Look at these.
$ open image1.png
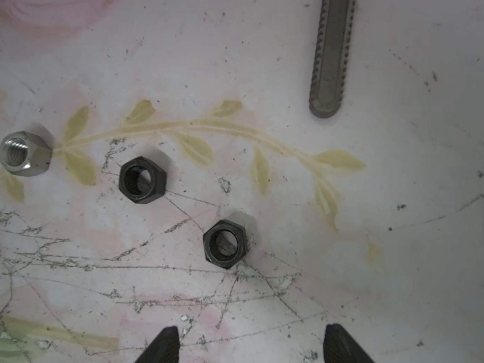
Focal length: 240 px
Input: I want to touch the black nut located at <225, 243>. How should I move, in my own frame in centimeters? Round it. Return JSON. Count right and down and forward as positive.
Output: {"right_cm": -2, "down_cm": 0, "forward_cm": 6}
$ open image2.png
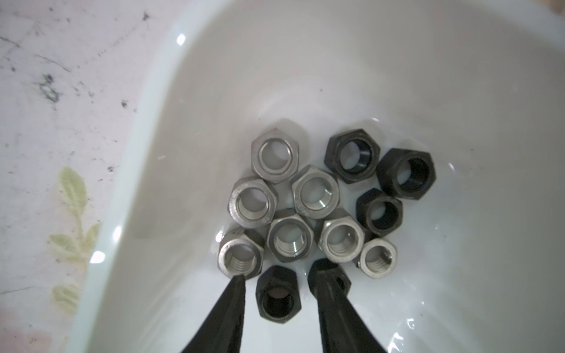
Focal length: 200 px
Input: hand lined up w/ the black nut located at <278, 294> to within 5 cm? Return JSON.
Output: {"estimate": true}
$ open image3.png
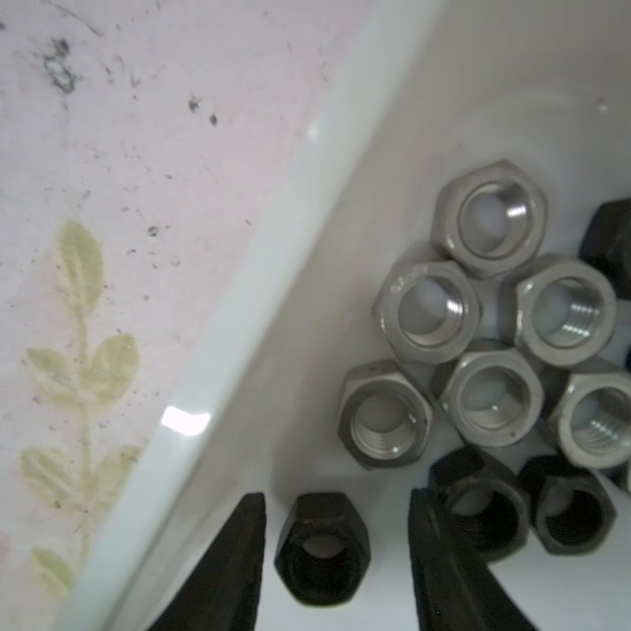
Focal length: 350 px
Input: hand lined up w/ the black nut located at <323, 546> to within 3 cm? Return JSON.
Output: {"estimate": true}
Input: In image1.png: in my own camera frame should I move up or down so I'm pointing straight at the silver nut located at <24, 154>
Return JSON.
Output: {"estimate": "up"}
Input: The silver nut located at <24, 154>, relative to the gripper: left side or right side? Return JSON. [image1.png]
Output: {"estimate": "left"}
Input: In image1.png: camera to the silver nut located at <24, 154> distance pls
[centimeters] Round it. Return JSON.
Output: {"estimate_cm": 15}
